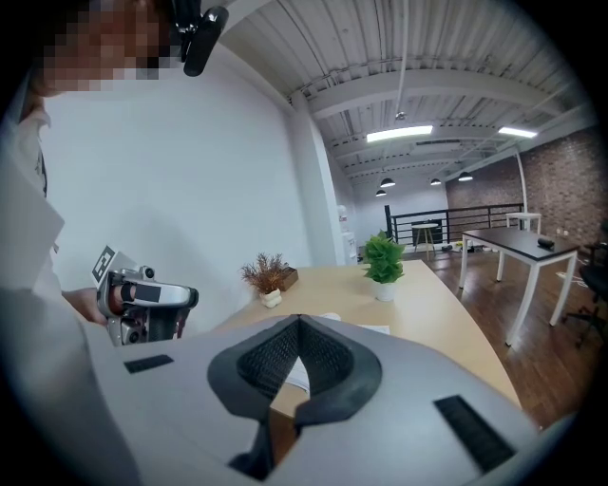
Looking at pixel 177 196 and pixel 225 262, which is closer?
pixel 177 196

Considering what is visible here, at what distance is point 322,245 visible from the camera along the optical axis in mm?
1659

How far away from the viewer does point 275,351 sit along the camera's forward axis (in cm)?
7.8

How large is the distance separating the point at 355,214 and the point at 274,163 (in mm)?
4645

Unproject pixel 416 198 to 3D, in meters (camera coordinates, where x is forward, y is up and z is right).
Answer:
(4.333, 1.727, 4.259)

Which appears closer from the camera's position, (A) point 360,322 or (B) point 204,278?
(A) point 360,322

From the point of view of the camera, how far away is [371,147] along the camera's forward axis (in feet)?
9.558

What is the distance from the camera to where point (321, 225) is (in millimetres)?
1628

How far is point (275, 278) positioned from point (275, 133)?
1408 mm

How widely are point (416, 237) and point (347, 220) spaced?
2147mm

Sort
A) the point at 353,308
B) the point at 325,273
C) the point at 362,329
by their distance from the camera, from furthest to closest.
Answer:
the point at 325,273, the point at 353,308, the point at 362,329

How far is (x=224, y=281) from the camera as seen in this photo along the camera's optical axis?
2.181 ft

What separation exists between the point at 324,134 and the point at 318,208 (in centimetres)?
233.2

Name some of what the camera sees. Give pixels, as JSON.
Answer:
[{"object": "book", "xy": [366, 328]}]

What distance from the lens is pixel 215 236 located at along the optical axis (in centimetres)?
64.3

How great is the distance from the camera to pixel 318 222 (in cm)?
163.0

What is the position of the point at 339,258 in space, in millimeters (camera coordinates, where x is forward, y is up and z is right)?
(1767, -167, 482)

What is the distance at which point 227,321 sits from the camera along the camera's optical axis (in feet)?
1.990
